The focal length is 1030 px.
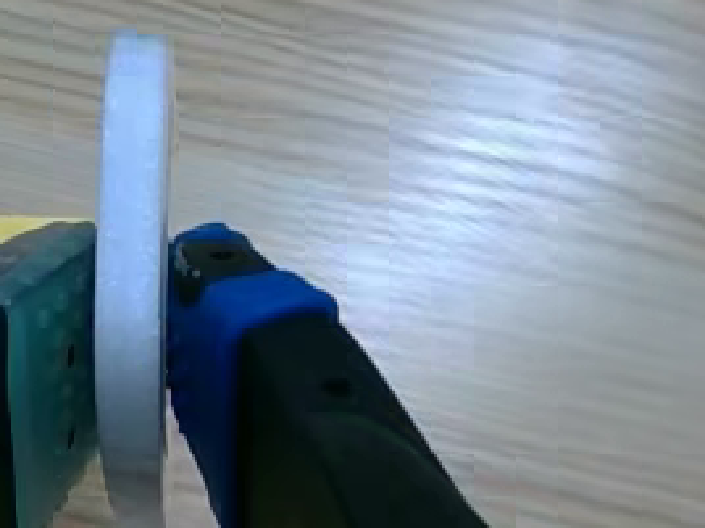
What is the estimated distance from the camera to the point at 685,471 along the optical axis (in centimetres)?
23.2

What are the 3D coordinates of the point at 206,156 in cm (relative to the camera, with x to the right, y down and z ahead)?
(-3.4, -2.5, 23.6)

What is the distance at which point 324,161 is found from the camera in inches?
9.44

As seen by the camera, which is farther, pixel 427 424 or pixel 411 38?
pixel 411 38

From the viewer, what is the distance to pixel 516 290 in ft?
0.78

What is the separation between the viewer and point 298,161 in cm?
23.9

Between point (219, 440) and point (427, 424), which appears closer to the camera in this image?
point (219, 440)

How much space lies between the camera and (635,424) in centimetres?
23.4

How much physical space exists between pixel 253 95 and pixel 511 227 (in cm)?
6.7

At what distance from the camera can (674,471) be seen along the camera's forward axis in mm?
232

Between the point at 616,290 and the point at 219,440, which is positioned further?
the point at 616,290

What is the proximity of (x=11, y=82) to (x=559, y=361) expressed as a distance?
14.0cm

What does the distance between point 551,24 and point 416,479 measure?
0.20m

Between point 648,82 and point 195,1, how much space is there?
11.2cm

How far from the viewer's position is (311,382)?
93 millimetres

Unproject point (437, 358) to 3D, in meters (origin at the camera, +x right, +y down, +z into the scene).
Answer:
(0.018, 0.021, 0.231)

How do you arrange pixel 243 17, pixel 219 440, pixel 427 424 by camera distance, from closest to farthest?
1. pixel 219 440
2. pixel 427 424
3. pixel 243 17

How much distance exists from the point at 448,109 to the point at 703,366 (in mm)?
82

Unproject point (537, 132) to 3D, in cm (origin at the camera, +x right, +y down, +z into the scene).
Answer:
(4.3, -3.1, 24.9)

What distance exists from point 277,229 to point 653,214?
0.289 feet

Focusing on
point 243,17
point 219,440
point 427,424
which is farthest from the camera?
point 243,17

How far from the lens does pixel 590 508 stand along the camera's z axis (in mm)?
227

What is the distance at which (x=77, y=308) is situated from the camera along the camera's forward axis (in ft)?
0.38
